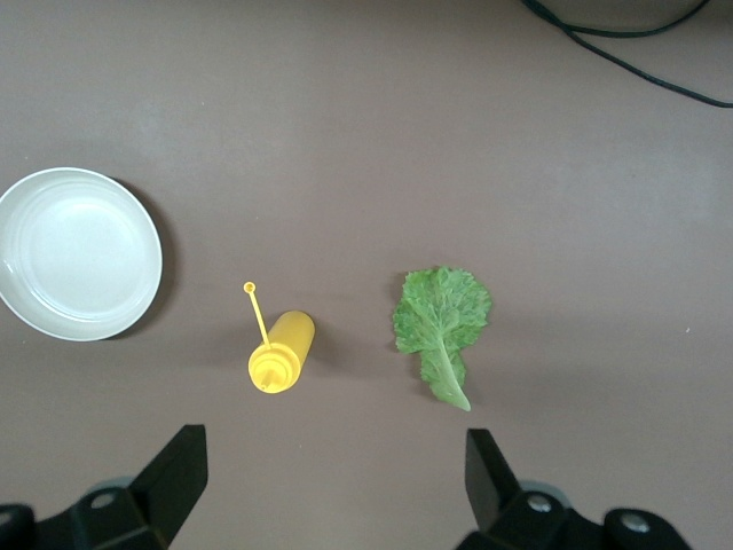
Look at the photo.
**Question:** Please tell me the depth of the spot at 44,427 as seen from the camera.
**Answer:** 0.557 m.

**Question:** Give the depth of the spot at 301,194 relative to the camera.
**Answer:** 0.520 m.

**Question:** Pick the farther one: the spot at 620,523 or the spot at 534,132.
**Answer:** The spot at 534,132.

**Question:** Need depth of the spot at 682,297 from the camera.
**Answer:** 0.545 m.

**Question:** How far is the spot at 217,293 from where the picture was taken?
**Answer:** 0.536 m.

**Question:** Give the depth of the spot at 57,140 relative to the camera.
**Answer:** 0.507 m.

